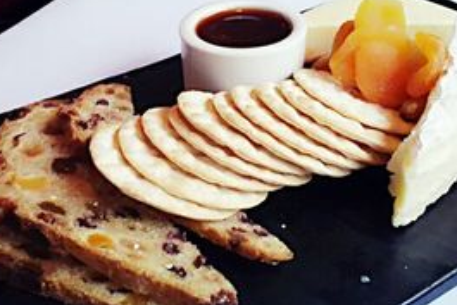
Input: What depth does the camera see the white ramekin at? Measure in mm. Return JSON.
Output: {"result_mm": 666}
Input: distance from camera to the dried apricot located at (x=385, y=69)? Measure in mm. Return JSON.
Output: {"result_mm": 640}
Input: depth of the spot at (x=269, y=200)
Measure in mm. Return JSON.
Output: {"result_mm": 624}
Input: From this vantage point, how far off is the round cracker located at (x=176, y=174)? Measure in mm. Return JSON.
Output: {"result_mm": 602}
Input: Tell me how far into the scene the spot at (x=175, y=211) sits, measured from the camera. Measure in mm. Return JSON.
Output: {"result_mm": 589}
